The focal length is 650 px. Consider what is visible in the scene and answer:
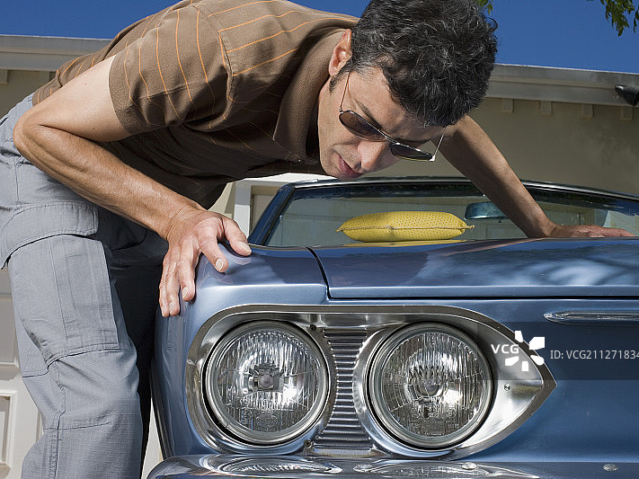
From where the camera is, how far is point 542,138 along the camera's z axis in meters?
6.18

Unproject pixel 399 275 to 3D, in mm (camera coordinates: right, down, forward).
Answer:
(136, 61, 1104)

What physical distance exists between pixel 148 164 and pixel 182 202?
0.41m

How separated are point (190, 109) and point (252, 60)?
190mm

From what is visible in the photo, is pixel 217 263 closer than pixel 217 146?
Yes

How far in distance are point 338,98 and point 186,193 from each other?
63 cm

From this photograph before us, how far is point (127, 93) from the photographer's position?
1406 mm

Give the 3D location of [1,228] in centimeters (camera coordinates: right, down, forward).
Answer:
(-79, -3, 161)

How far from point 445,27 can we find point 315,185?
1462 millimetres

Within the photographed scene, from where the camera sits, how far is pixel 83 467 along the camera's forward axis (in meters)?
1.25

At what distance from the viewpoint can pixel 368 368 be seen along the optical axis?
3.71 ft

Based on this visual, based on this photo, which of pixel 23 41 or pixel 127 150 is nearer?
pixel 127 150

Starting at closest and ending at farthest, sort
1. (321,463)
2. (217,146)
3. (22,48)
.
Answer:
(321,463)
(217,146)
(22,48)

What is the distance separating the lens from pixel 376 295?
1.07m

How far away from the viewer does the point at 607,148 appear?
244 inches

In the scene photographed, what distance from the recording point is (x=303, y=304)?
3.56ft

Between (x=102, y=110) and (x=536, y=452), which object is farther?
(x=102, y=110)

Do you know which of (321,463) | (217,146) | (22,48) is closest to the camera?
(321,463)

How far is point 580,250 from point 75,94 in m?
1.11

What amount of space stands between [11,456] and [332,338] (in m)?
5.42

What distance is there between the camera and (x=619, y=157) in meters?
6.23

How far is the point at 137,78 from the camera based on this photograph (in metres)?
1.40

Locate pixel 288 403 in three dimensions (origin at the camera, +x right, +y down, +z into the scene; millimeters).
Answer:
(-53, 287, 1135)
